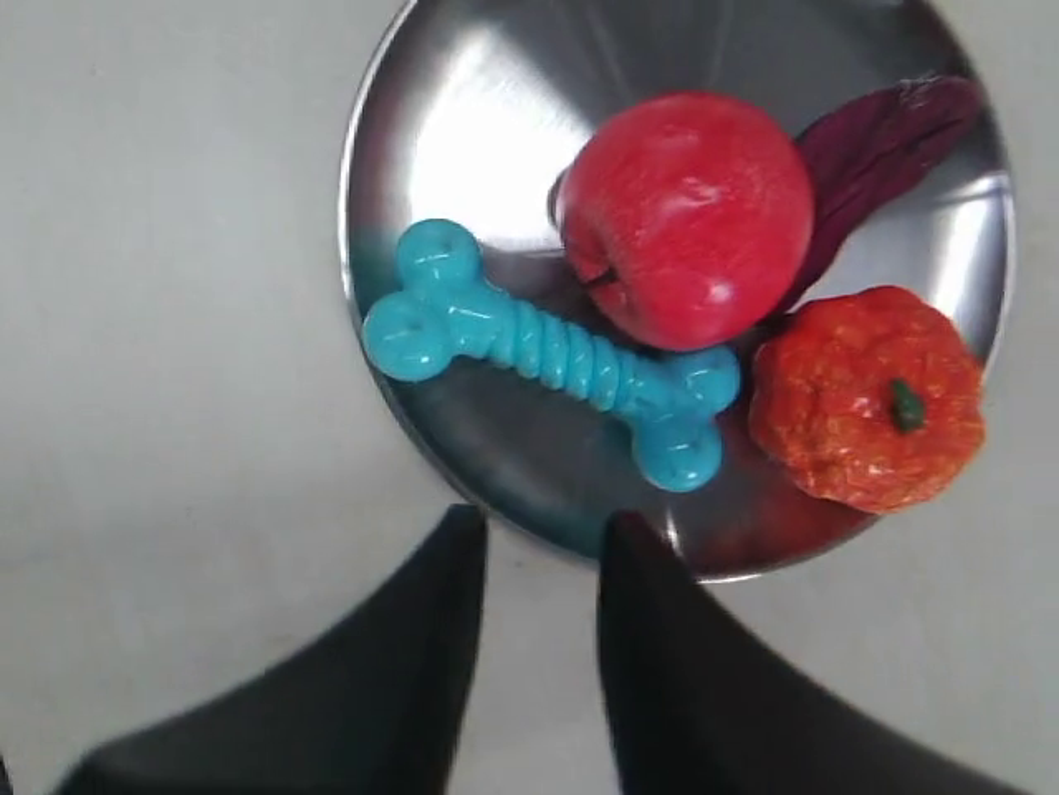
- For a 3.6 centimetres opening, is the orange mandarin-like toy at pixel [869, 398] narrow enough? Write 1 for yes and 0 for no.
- 0
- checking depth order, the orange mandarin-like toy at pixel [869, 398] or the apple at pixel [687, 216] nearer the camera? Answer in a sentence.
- That would be the apple.
